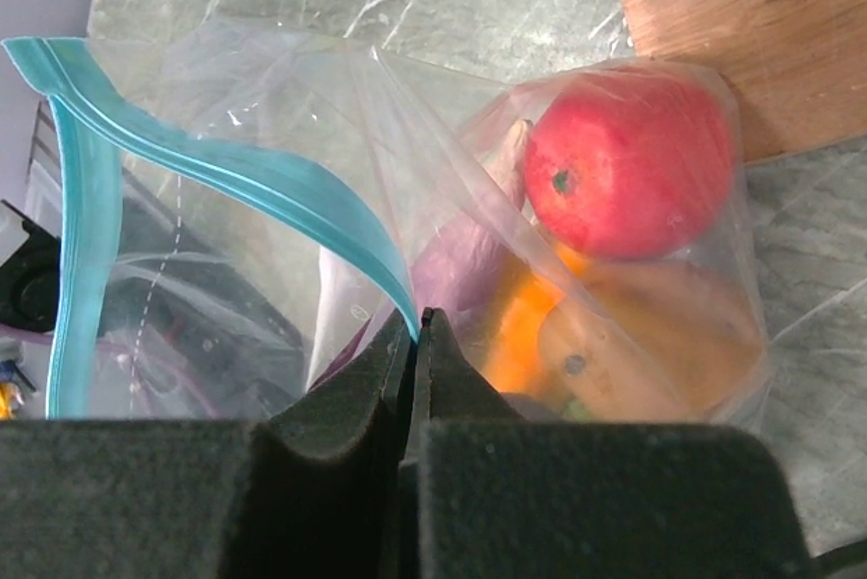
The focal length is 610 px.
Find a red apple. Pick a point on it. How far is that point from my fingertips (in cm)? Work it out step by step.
Where the fingertips would meet: pixel (419, 317), depth ≈ 14.9 cm
Red apple: pixel (630, 147), depth ≈ 21.2 cm
Forward = object depth − fingertip depth = 21.2 − 14.9 = 6.3 cm
Right of the fingertips ≈ 7.2 cm
Down from the fingertips ≈ -5.2 cm
Straight-line distance = √(forward² + right² + down²) = √(6.3² + 7.2² + (-5.2)²) = 10.9 cm
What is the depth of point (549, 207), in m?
0.231
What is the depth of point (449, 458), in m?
0.032
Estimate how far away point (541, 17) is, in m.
0.305
